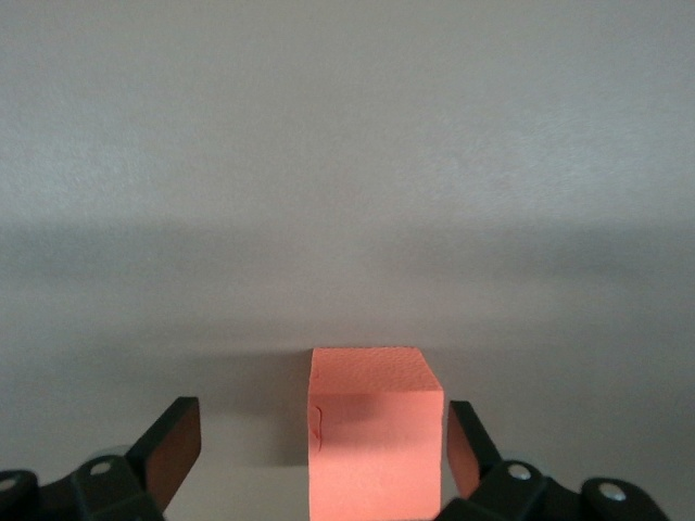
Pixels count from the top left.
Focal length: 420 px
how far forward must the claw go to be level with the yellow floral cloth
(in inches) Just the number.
No yellow floral cloth visible.

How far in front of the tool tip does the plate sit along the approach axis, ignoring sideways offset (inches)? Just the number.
Not in this picture.

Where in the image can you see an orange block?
column 375, row 429

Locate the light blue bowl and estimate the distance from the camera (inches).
No light blue bowl in this image.

